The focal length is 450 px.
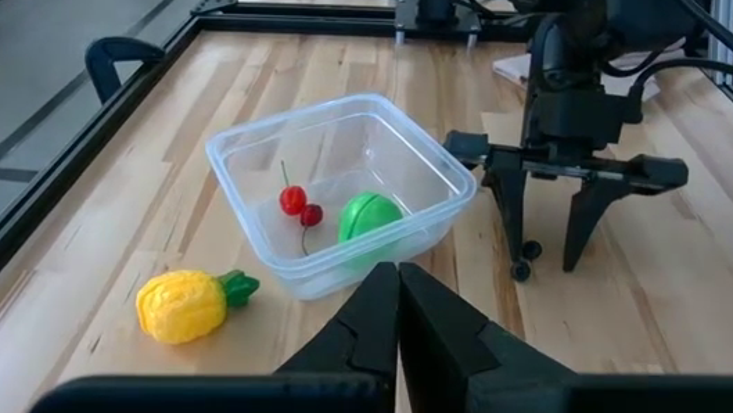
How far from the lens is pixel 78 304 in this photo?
0.329m

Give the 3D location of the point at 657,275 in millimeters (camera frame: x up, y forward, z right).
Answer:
(-55, 355, 231)

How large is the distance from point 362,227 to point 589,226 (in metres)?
0.175

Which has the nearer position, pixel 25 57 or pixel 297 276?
pixel 297 276

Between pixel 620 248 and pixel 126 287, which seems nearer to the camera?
pixel 126 287

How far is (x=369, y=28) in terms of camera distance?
2.254 feet

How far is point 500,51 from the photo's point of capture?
0.650 metres

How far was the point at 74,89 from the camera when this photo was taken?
245.9 centimetres

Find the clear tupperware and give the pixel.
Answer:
(331, 182)

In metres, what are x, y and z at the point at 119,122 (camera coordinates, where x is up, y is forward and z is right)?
(0.095, 0.502, -0.279)

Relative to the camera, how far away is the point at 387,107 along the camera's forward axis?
0.404 m

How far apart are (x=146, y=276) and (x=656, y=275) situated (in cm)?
40.3

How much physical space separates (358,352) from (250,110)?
50.3 centimetres

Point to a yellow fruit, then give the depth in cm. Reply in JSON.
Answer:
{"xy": [183, 305], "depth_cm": 28.7}

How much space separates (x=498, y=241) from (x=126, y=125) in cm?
42.0

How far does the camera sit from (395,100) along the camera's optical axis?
54.8 cm

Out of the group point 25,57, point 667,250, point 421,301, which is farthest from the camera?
point 25,57

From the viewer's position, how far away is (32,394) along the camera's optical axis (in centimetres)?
28.0

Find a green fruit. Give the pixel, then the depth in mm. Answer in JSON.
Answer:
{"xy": [370, 215], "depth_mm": 339}

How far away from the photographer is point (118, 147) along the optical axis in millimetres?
472
